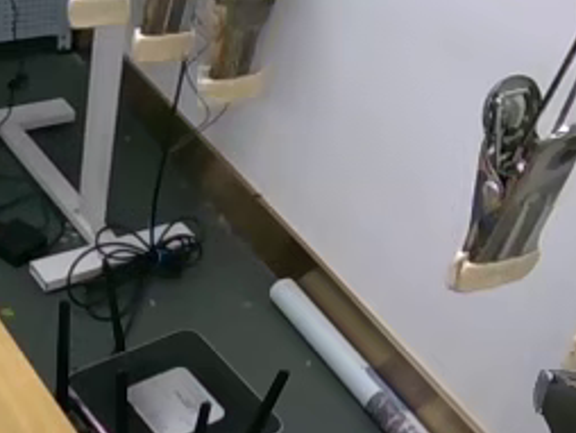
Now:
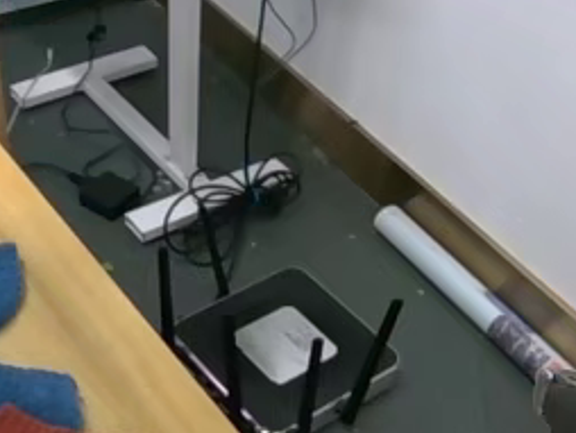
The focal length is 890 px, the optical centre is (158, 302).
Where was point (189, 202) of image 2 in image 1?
[94, 257]
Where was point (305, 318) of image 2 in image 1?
[195, 380]
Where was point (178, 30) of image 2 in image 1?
[97, 91]
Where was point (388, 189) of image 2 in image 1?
[285, 262]
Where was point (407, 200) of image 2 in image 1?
[301, 275]
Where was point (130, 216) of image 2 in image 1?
[35, 265]
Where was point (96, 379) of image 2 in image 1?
out of view
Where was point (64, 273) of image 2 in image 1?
out of view
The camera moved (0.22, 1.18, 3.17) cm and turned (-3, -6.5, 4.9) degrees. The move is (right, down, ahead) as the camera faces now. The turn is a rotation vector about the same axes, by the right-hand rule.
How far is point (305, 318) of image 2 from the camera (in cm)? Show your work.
Match in image 1: (195, 380)
Lens distortion: small
Without the rotation = (195, 380) rotated by (3, 6.5, -4.9) degrees = (301, 326)
Shift in y = 326 - 318 = 8 px, too small to triangulate
Estimated depth ≈ 125.0 cm
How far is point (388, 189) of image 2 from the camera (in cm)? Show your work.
Match in image 1: (285, 262)
Lens distortion: small
Without the rotation = (285, 262) rotated by (3, 6.5, -4.9) degrees = (385, 198)
Shift in y = 198 - 189 = 9 px, too small to triangulate
Estimated depth ≈ 143.7 cm
